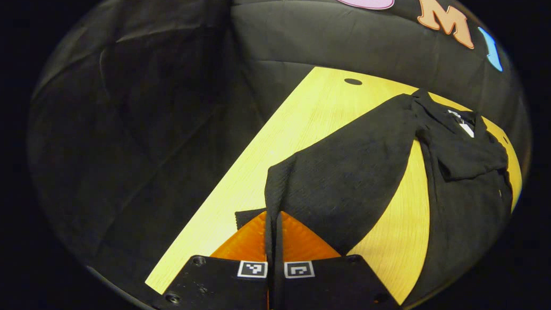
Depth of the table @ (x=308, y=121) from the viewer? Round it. 0.28 meters
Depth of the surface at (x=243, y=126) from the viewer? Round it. 0.86 meters
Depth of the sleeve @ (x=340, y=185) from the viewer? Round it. 0.18 meters
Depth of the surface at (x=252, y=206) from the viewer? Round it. 0.17 meters
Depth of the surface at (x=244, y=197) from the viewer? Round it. 0.18 meters
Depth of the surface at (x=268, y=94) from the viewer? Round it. 0.78 meters
